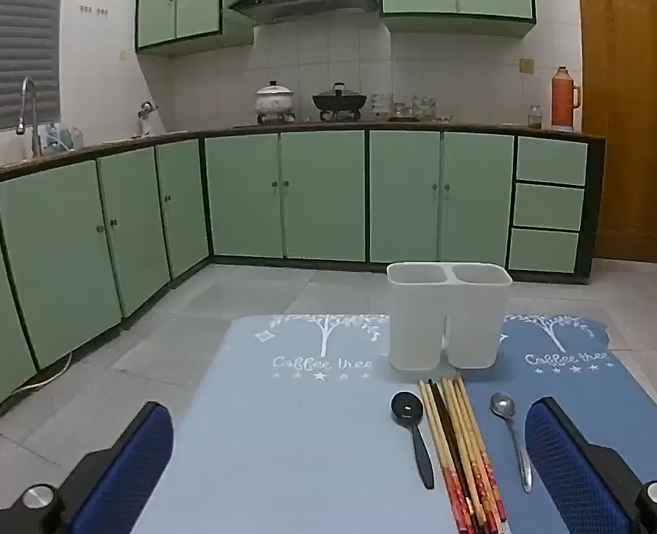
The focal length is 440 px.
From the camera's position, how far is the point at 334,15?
7.854 ft

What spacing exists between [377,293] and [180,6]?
6.659ft

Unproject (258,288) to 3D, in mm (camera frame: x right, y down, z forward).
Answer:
(-351, 108, 2175)

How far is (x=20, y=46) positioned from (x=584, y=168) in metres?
2.820

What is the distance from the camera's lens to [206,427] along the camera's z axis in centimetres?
44.6

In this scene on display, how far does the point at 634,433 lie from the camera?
376 millimetres

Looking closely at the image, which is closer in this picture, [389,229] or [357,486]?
[357,486]

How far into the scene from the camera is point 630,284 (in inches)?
79.15

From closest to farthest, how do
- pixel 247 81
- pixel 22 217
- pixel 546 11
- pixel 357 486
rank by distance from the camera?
pixel 357 486 → pixel 22 217 → pixel 546 11 → pixel 247 81

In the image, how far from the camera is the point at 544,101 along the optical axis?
2248 mm

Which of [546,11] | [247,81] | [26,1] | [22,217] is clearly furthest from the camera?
[247,81]

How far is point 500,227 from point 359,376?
1.763m

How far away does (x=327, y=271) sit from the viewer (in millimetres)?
2359

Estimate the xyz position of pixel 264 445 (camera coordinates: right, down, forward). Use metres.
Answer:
(-0.067, 0.182, 0.418)

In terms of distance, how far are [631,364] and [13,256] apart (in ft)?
7.334

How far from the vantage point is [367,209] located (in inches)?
87.19

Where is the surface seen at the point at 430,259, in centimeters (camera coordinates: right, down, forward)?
(52.5, -3.9, 221.6)

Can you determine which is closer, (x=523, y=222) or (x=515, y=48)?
(x=523, y=222)

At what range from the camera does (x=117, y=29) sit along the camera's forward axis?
2149 millimetres

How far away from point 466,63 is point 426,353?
2307mm

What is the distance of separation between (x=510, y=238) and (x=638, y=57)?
60.25 inches

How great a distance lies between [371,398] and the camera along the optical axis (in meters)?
0.490

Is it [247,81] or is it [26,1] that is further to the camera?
[247,81]
